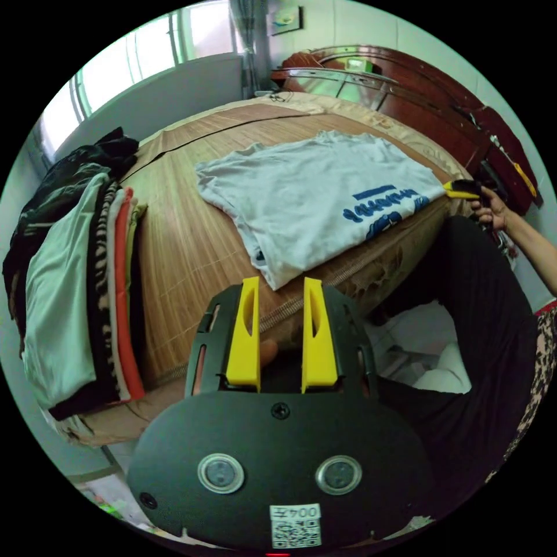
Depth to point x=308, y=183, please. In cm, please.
34.3 cm
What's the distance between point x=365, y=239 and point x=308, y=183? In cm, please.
19.7 cm
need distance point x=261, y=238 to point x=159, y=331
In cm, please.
23.1 cm
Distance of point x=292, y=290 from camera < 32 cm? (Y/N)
Y
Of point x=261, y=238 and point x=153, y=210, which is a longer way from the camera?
point x=153, y=210
